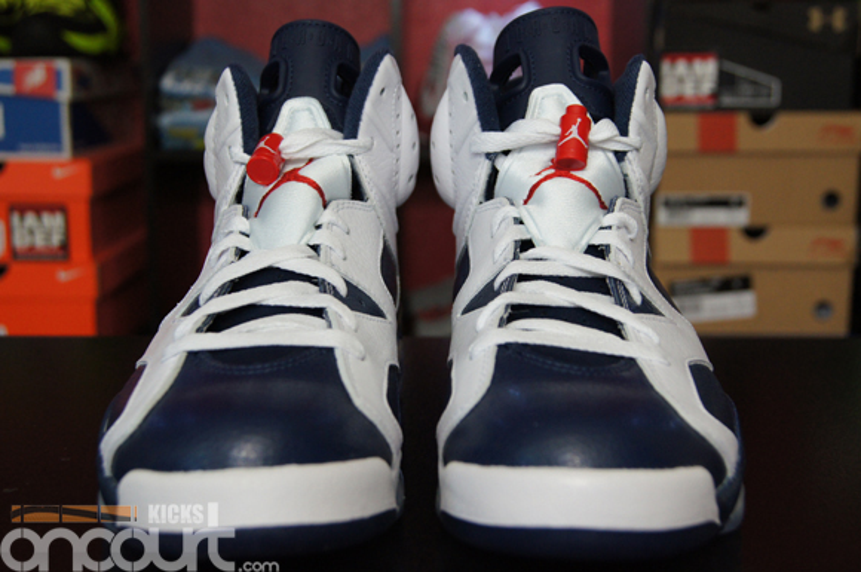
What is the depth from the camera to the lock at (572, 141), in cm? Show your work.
Edges: (579, 104), (569, 171)
Physical size parallel to the image plane ≈ 2.7 cm
Apparent size = sqrt((579 - 569)^2 + (171 - 104)^2) = 68 px
Focal length ≈ 1240 px
Distance = focal length * physical size / apparent size = 1240 * 2.7 / 68 = 49.2 cm
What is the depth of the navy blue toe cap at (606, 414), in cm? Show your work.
Edges: (468, 411), (736, 432)
Physical size parallel to the image plane ≈ 9.0 cm
Apparent size = sqrt((736 - 468)^2 + (432 - 411)^2) = 269 px
Distance = focal length * physical size / apparent size = 1240 * 9.0 / 269 = 41.5 cm
